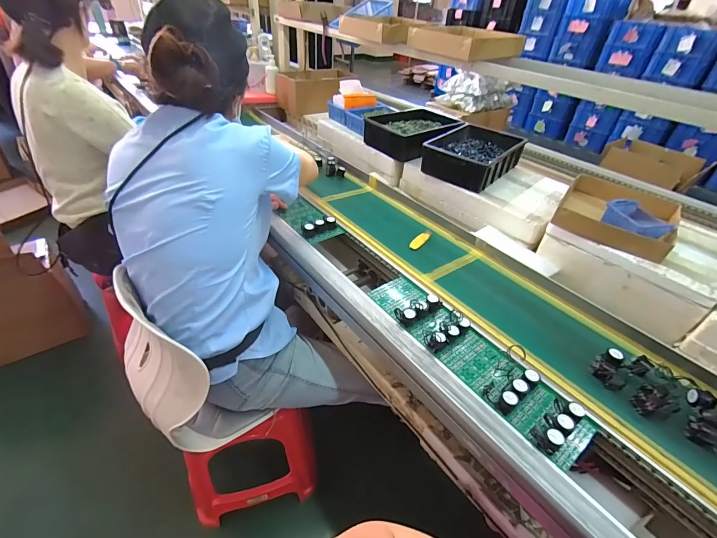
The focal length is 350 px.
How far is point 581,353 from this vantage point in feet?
1.919

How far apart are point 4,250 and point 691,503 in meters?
1.831

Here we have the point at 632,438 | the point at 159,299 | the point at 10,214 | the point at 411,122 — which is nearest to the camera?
the point at 632,438

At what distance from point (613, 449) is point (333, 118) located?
48.41 inches

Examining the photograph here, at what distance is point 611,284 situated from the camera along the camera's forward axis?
0.728 metres

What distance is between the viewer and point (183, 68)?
524mm

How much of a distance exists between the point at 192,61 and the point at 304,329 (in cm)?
85.5

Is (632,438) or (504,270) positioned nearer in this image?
(632,438)

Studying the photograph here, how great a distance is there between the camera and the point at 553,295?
27.20 inches

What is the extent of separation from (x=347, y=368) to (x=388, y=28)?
873 millimetres

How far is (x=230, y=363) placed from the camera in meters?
0.683

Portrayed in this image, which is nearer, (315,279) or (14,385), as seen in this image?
(315,279)

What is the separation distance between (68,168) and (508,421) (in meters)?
1.078

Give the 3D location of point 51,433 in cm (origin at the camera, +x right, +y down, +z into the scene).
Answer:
(-108.8, 58.4, 123.0)

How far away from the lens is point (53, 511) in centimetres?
114.4

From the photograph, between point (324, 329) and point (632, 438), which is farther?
point (324, 329)

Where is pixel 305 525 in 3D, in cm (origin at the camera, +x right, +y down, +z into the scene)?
(-15.3, 74.6, 101.0)

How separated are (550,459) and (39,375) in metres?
1.690

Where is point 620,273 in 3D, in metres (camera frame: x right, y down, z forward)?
(0.533, 0.008, 0.708)

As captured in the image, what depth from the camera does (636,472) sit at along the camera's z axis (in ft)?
1.550

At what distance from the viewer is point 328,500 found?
1.044m

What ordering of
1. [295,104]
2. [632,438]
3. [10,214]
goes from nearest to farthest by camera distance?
[632,438]
[295,104]
[10,214]

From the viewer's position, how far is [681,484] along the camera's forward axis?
436 millimetres
